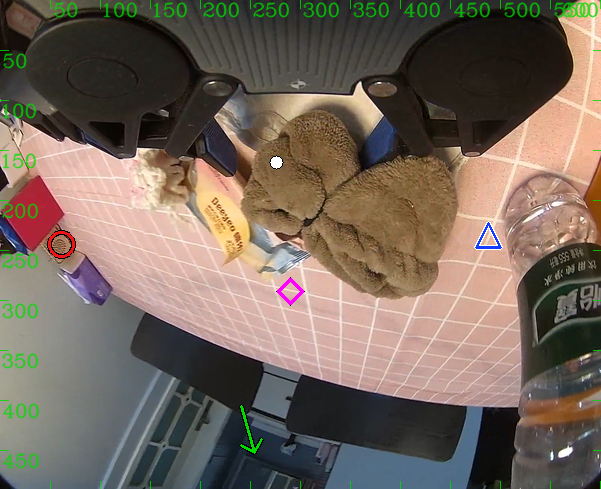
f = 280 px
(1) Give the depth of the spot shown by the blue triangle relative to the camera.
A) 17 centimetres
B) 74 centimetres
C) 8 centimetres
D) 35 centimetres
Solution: A) 17 centimetres
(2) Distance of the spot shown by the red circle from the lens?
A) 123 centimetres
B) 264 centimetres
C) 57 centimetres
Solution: C) 57 centimetres
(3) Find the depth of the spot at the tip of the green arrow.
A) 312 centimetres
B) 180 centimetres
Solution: B) 180 centimetres
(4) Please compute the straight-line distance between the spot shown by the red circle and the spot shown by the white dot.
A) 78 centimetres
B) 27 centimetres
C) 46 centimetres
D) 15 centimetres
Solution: A) 78 centimetres
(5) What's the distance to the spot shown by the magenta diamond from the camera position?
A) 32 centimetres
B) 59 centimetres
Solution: A) 32 centimetres
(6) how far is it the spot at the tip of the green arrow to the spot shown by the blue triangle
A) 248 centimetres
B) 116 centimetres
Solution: A) 248 centimetres
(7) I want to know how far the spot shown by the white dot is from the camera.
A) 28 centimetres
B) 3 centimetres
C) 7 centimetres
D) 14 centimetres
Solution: D) 14 centimetres
